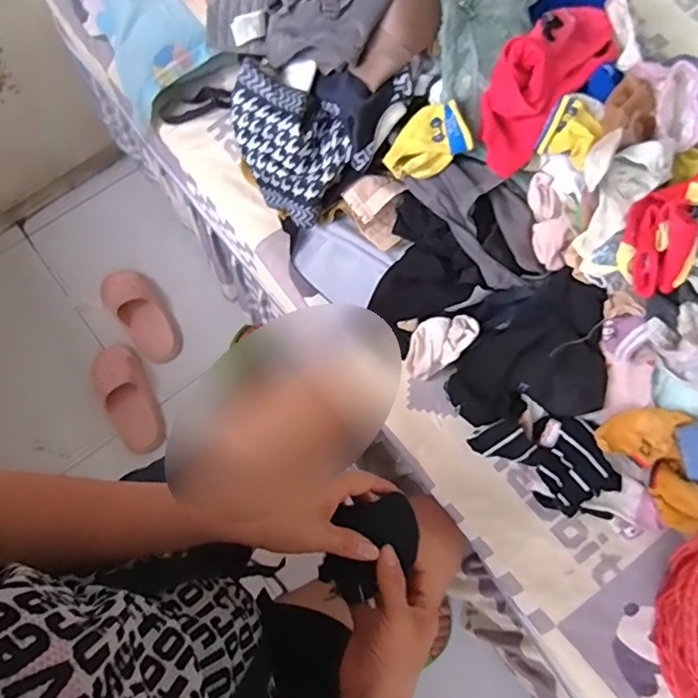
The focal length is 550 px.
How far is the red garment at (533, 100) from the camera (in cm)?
58.3
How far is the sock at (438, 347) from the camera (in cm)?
64.7
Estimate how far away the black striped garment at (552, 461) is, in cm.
59.5
